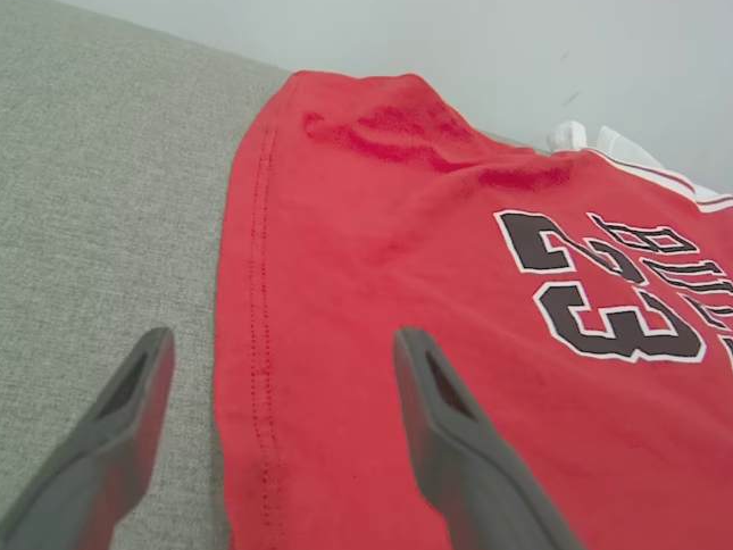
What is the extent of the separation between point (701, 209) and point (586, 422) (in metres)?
0.272

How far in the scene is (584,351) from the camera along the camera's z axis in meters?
0.241

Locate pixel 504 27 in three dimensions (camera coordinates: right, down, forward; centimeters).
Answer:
(12.3, -22.6, 53.5)

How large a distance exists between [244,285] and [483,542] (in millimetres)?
139

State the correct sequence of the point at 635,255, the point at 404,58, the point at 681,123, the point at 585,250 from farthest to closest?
the point at 681,123
the point at 404,58
the point at 635,255
the point at 585,250

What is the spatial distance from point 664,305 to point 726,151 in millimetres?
473

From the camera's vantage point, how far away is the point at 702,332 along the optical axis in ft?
0.913

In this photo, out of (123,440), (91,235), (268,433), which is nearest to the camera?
(123,440)

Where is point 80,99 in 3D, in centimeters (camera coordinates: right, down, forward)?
(-13.2, -8.2, 24.0)

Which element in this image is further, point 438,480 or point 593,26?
point 593,26

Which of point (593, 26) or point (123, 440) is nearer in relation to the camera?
point (123, 440)

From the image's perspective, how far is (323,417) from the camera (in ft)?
0.552

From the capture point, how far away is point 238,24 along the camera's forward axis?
19.44 inches

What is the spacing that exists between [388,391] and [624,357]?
116 millimetres

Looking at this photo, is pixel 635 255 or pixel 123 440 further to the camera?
pixel 635 255

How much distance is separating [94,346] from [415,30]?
459mm

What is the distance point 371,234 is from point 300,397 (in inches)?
3.50

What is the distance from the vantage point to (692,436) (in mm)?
226

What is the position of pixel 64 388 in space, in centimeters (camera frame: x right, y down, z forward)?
(-8.4, 3.2, 14.3)

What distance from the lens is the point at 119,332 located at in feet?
0.528

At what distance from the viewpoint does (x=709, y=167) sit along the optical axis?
26.34 inches

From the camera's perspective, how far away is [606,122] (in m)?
0.613

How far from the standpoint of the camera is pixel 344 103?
30.1 centimetres
